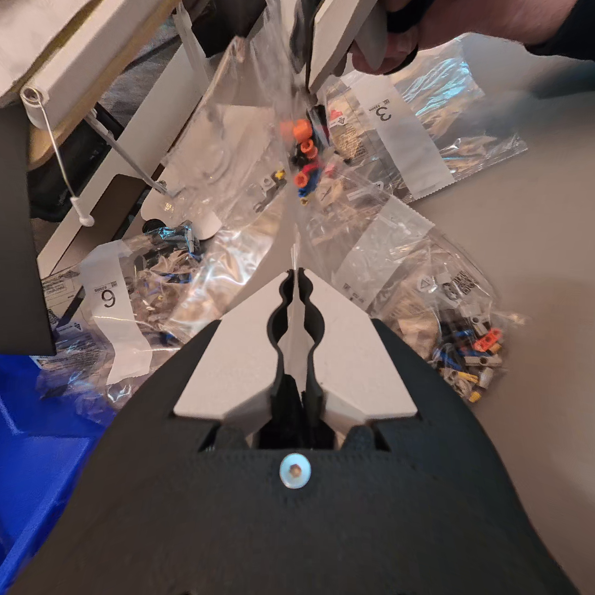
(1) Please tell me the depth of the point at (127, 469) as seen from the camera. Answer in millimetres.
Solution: It's 53 mm away.
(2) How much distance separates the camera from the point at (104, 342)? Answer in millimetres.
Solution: The camera is 276 mm from the point at (104, 342).
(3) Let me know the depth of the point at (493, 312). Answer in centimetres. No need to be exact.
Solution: Approximately 21 cm.
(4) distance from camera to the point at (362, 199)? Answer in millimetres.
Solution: Roughly 267 mm from the viewpoint.
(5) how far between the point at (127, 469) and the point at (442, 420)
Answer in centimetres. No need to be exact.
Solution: About 7 cm, straight-line.
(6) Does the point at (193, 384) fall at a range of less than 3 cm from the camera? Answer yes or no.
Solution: No.
